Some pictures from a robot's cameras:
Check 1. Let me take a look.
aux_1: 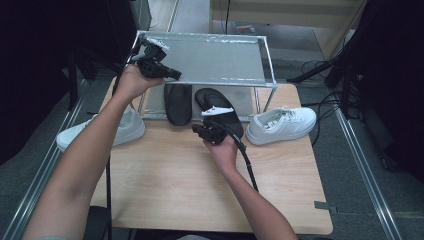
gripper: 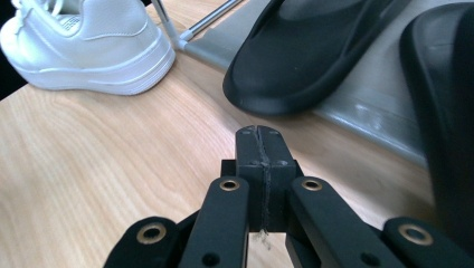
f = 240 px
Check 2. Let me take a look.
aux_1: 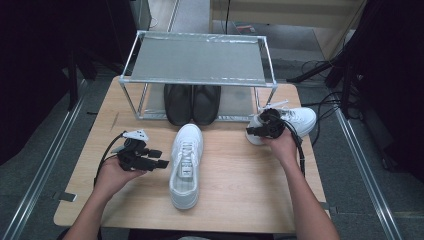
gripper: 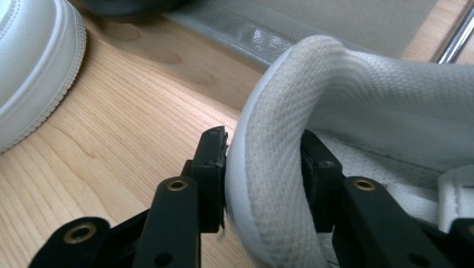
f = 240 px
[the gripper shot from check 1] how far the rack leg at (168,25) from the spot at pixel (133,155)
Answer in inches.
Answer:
The rack leg at (168,25) and the spot at pixel (133,155) are 6.2 in apart.
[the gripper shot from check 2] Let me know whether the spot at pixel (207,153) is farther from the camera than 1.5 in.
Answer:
Yes.
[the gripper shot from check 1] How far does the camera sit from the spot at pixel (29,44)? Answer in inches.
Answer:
The camera sees the spot at pixel (29,44) at a depth of 10.6 in.
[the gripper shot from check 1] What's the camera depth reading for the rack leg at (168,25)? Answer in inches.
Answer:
Looking through the camera, the rack leg at (168,25) is about 11.0 in away.
